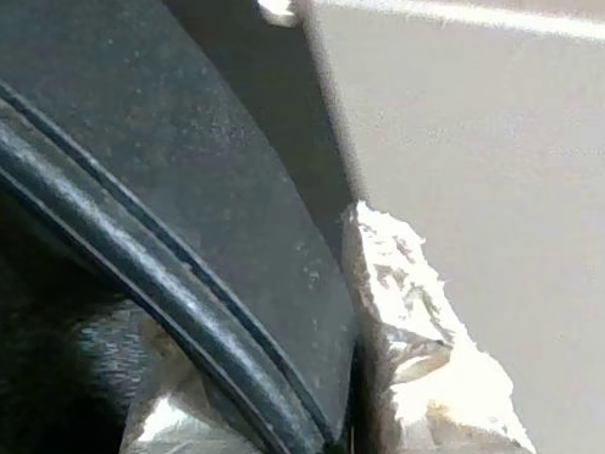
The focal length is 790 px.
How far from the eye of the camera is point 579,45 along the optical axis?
41.9 cm

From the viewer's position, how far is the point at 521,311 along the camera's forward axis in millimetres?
389

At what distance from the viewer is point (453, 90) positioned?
0.433 m

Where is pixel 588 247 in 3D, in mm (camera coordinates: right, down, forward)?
(135, 11, 390)

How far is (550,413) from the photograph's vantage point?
37.1 centimetres

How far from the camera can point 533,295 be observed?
15.35 inches

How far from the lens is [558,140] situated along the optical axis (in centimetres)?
40.9

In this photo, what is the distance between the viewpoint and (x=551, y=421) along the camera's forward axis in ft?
1.211

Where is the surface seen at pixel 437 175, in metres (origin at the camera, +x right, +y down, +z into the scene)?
(0.069, -0.026, 0.423)

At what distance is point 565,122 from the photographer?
1.346ft

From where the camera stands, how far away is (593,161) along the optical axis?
401 millimetres

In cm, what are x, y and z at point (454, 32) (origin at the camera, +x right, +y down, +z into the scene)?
(8.0, -10.4, 44.3)
